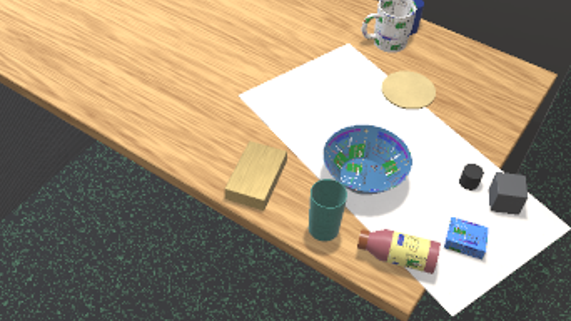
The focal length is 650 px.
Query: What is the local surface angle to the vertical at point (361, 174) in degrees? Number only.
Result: 90
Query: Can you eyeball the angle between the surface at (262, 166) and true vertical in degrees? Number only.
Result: 90
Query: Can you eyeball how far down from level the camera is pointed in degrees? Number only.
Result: 49
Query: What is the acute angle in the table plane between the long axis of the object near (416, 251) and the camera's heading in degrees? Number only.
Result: 77
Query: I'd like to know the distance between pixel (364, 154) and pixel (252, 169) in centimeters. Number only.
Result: 19.8
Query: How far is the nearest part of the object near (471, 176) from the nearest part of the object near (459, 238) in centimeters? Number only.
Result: 6.4
